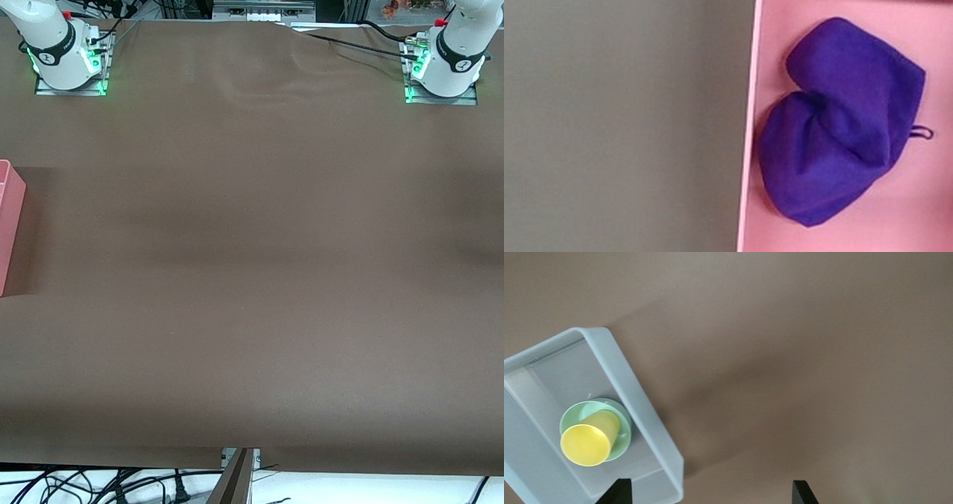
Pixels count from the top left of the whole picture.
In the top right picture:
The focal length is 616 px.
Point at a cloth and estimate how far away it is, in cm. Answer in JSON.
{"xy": [837, 138], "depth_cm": 53.5}
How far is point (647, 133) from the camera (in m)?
0.57
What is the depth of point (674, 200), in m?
0.60
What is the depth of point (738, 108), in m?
0.57
